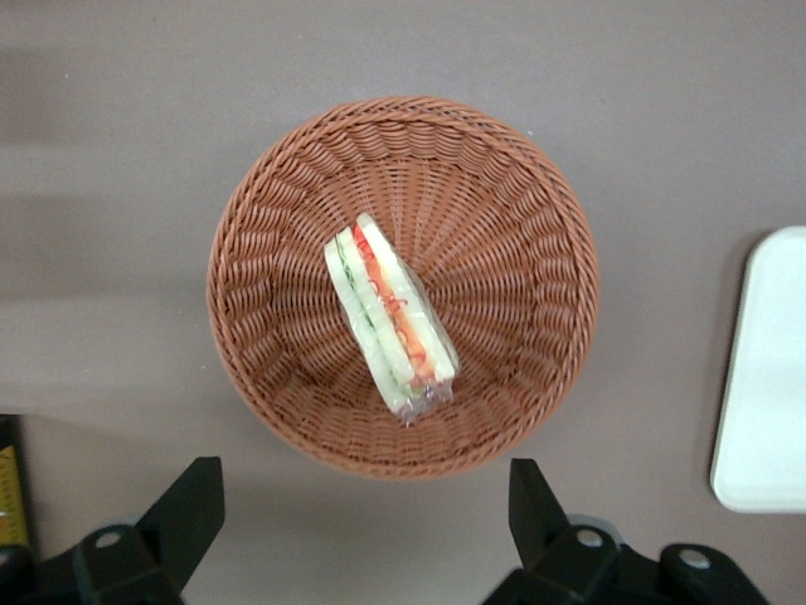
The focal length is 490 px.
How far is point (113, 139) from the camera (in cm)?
38.7
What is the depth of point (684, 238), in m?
0.410
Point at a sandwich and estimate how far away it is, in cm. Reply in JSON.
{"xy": [392, 315], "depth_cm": 32.4}
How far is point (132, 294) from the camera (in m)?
0.415
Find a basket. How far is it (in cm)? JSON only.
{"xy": [265, 252], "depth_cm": 38.7}
